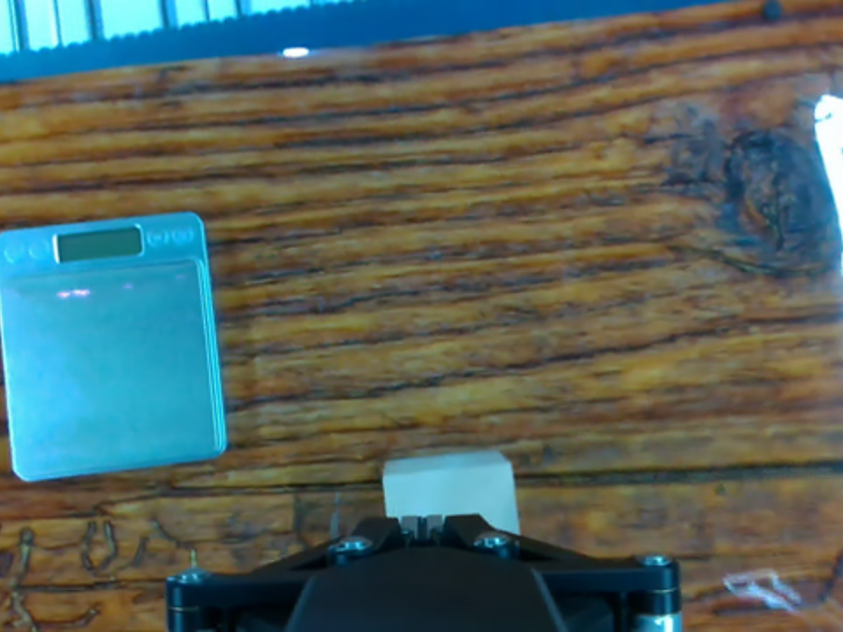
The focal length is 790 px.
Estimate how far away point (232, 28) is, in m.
0.424
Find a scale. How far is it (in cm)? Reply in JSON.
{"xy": [102, 281], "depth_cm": 40.3}
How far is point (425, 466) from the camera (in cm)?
37.7
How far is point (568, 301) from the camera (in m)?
0.421
